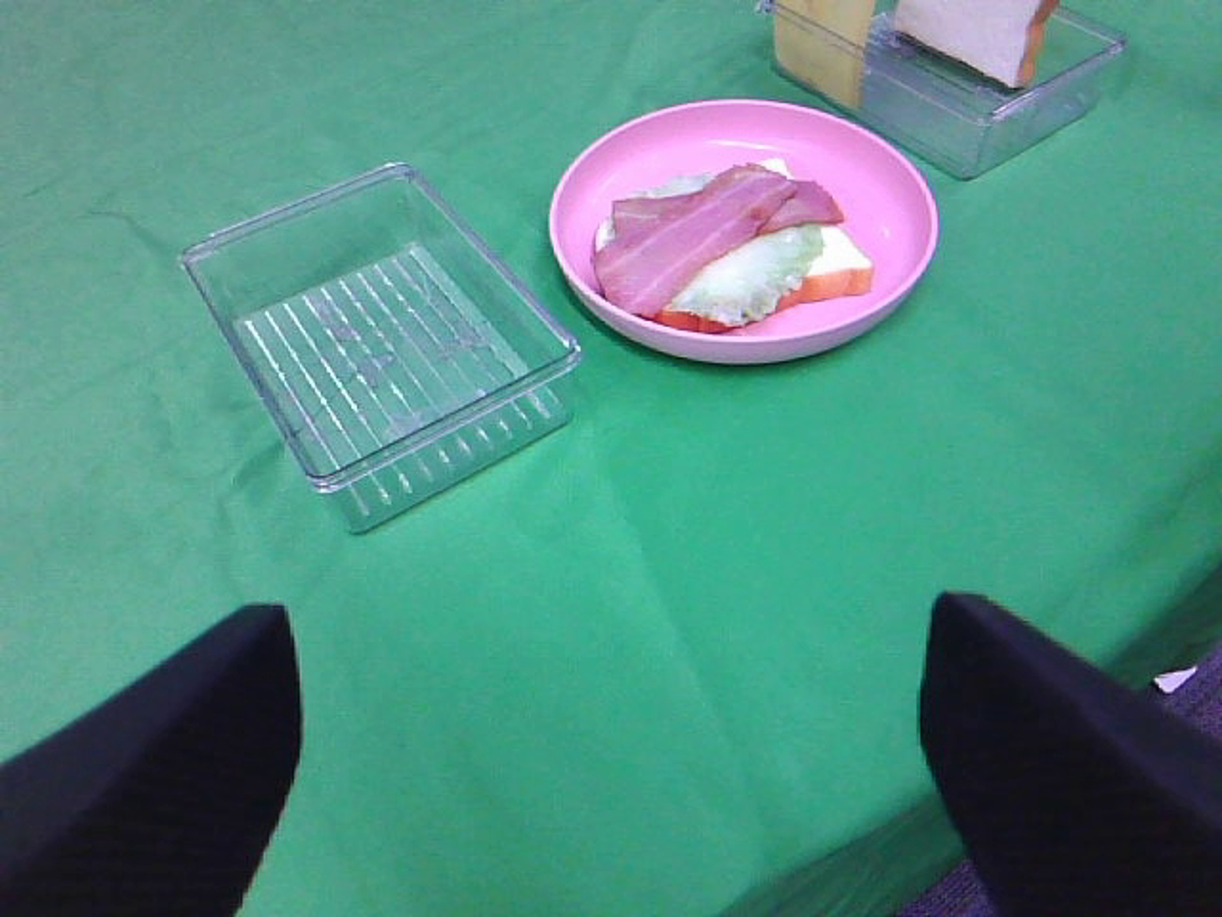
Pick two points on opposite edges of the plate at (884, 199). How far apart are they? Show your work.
Physical span ≈ 20.7 cm
Edge pixels: (550, 231), (936, 231)
Span in the image = 936 - 550 = 386 px
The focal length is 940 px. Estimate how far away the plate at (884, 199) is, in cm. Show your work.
Distance from the camera = focal length · physical span / span in the image = 940 · 20.7 / 386 = 50.4 cm
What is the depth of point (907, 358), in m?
0.484
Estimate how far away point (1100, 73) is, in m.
0.586
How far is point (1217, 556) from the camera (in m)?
0.415
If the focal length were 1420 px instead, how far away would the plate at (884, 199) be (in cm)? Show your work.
Distance from the camera = focal length · physical span / span in the image = 1420 · 20.7 / 386 = 76.2 cm
